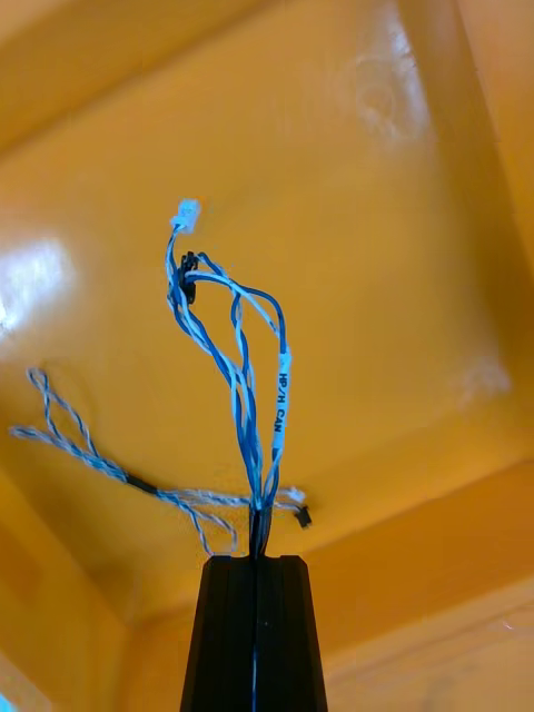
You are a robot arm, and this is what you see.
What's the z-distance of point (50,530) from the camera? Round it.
About 26 centimetres.
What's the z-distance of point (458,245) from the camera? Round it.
About 22 centimetres.
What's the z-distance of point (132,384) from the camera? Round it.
About 23 centimetres.
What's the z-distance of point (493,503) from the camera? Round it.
About 24 centimetres.
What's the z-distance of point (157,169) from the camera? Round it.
About 20 centimetres.
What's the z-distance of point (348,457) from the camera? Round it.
About 25 centimetres.
